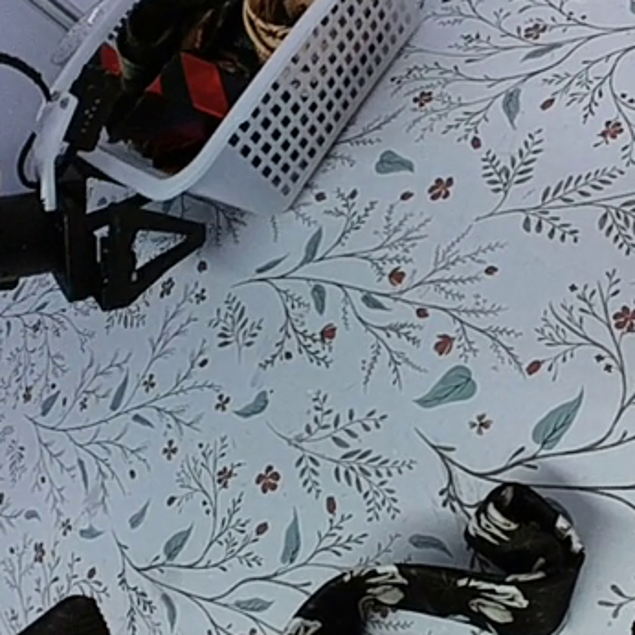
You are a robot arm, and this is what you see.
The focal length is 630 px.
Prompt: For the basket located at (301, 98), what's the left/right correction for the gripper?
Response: 4.0 cm to the left

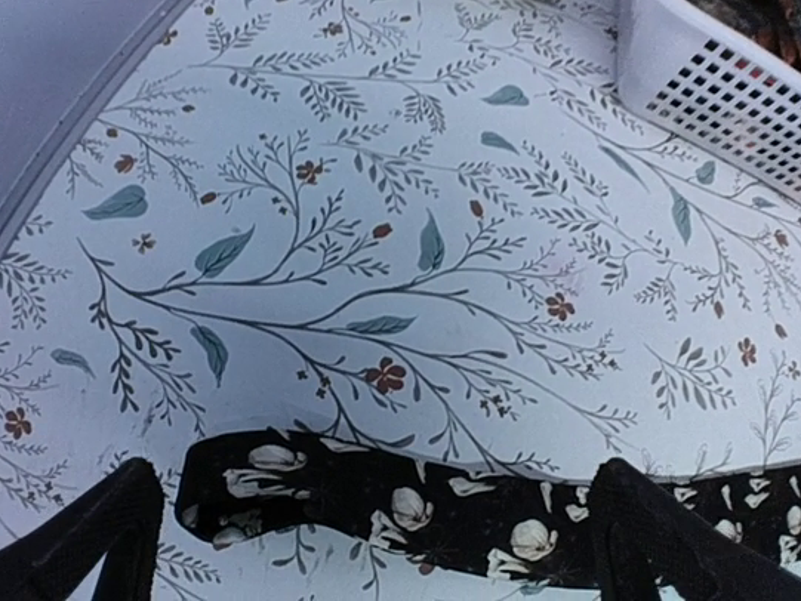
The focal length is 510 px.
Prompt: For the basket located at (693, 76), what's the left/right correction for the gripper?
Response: 17.8 cm to the right

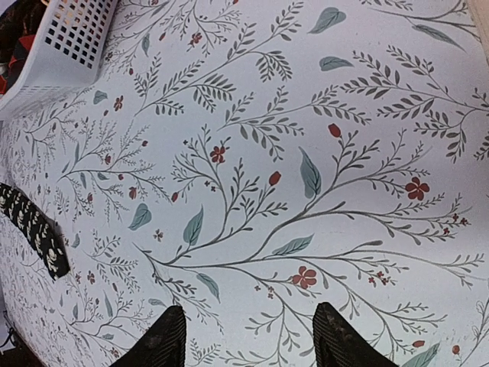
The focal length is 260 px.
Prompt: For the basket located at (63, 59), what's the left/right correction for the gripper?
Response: 19.1 cm to the left

